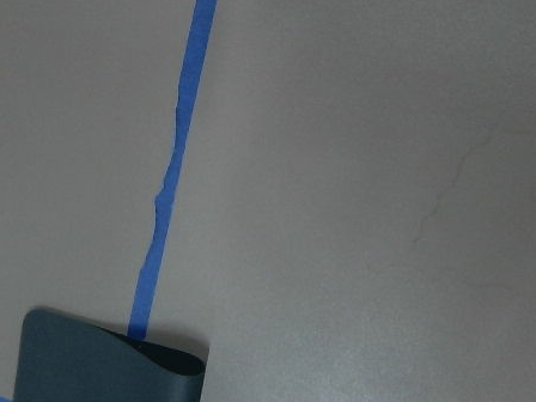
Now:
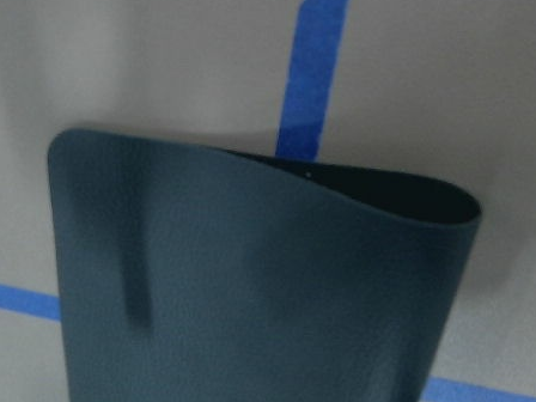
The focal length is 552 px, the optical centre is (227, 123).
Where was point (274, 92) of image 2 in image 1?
[128, 304]
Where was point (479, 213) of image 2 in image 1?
[203, 371]
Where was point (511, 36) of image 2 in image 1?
[222, 294]
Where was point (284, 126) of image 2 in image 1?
[131, 321]
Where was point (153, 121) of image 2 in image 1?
[75, 310]
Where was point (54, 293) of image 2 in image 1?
[10, 398]
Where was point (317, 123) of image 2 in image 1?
[146, 322]
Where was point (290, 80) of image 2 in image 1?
[135, 300]
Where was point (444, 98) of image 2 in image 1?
[198, 317]
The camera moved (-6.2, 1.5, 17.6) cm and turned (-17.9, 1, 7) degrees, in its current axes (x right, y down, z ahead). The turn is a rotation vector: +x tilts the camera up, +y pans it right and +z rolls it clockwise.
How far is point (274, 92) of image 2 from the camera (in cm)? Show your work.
Same point in image 1: (128, 304)
Lens distortion: small
Without the rotation = (128, 304) rotated by (17.9, -1, -7) degrees = (135, 137)
Parallax in x = 135 − 274 = -139 px
Pixels from centre = 135 − 227 = -92 px
Depth = (focal length × move right − pixels from centre × move ahead) / parallax = (552 × (-6.2) − (-92) × 17.6) / (-139) = (-3422.4 − (-1619.2)) / (-139) = -1803.2 / (-139) = 13.0 cm
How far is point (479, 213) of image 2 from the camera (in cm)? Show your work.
Same point in image 1: (203, 371)
Lens distortion: small
Without the rotation = (203, 371) rotated by (17.9, -1, -7) degrees = (214, 186)
Parallax in x = 214 − 479 = -265 px
Pixels from centre = 214 − 227 = -13 px
Depth = (focal length × move right − pixels from centre × move ahead) / parallax = (552 × (-6.2) − (-13) × 17.6) / (-265) = (-3422.4 − (-228.8)) / (-265) = -3193.6 / (-265) = 12.1 cm
